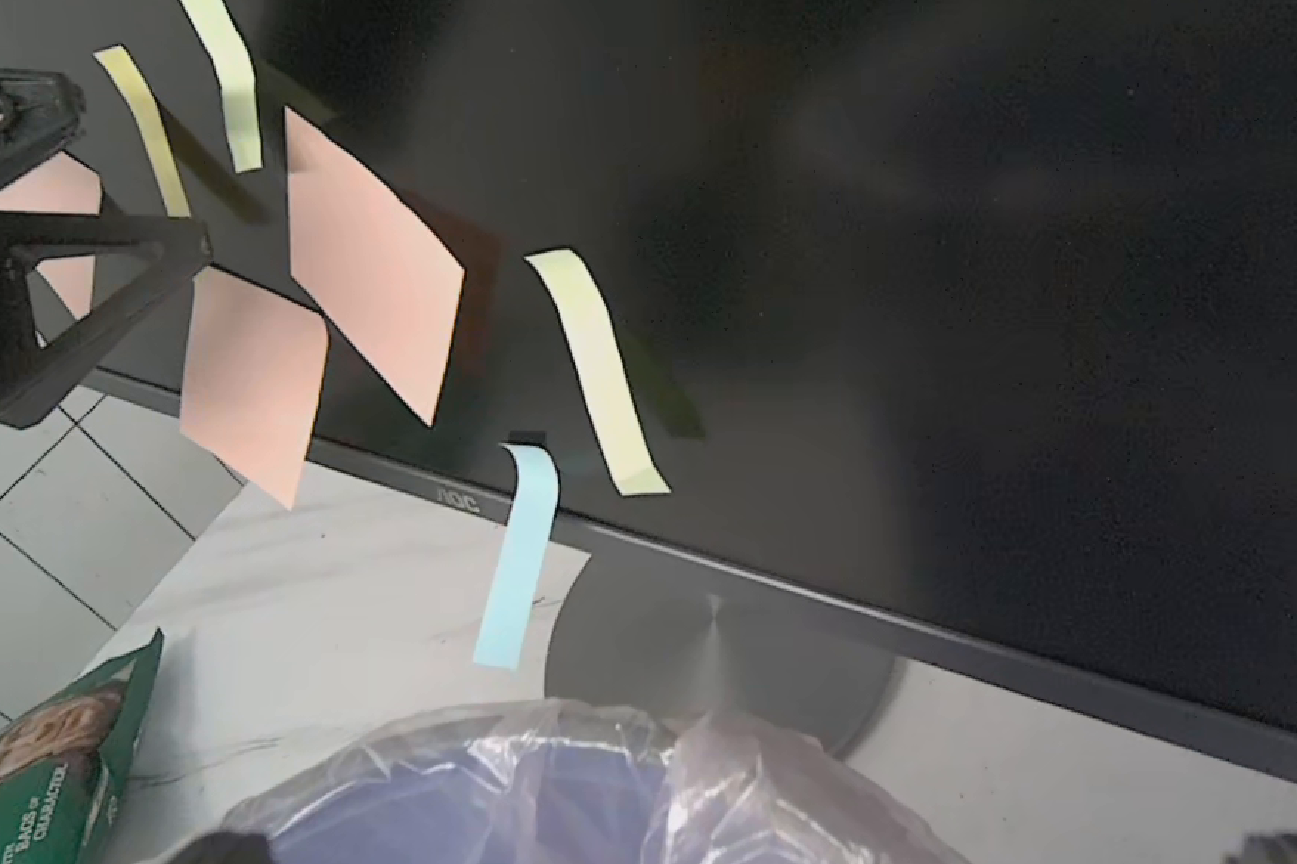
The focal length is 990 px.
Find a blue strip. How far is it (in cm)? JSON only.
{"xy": [532, 513], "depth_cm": 34.1}
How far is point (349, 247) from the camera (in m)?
0.316
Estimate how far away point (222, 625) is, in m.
0.677
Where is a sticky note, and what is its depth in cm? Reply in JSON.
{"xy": [581, 309], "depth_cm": 27.9}
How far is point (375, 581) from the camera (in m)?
0.660
